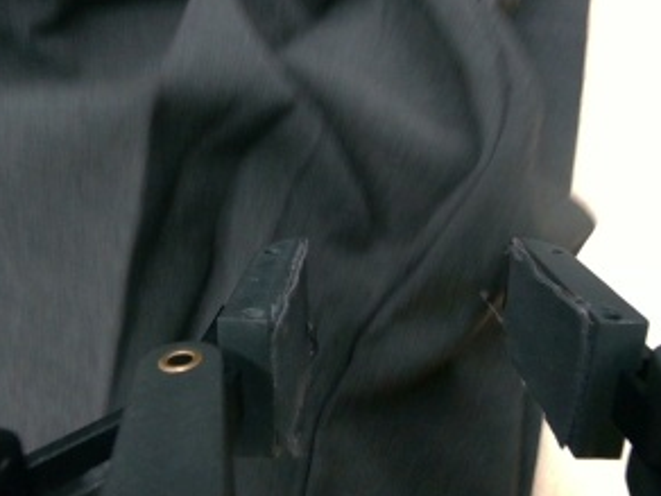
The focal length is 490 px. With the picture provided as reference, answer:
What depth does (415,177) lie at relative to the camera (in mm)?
160

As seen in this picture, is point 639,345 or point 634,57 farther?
point 634,57

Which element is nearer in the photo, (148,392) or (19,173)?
(148,392)

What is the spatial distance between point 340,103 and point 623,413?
0.426 feet

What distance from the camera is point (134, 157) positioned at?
6.61 inches

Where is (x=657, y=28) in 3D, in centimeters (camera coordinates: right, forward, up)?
(13.7, 19.4, 9.2)

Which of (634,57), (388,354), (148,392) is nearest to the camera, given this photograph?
(148,392)

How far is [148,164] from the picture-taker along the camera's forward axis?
0.17m

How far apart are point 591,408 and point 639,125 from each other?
0.15 m

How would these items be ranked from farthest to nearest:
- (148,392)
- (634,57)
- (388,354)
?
(634,57) > (388,354) > (148,392)

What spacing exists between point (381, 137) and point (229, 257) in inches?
2.51

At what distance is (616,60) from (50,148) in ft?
0.70

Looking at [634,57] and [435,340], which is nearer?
[435,340]

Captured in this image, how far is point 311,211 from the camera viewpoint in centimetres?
16.3

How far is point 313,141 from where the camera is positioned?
0.17 m

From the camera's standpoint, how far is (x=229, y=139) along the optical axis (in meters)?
0.17

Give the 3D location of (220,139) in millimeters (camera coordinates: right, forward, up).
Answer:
(-37, 171, 37)

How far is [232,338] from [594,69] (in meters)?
0.19

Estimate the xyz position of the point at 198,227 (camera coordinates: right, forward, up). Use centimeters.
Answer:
(-4.4, 16.9, 0.7)

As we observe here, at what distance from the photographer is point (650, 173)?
0.17m

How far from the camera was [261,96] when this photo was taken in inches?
6.68

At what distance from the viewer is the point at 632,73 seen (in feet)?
0.61
